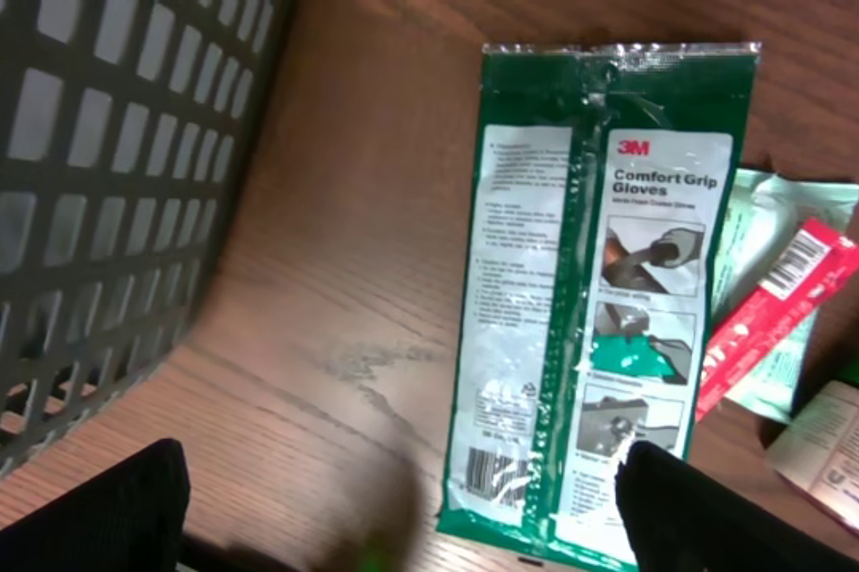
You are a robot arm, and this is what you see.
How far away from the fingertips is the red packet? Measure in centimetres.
25.4

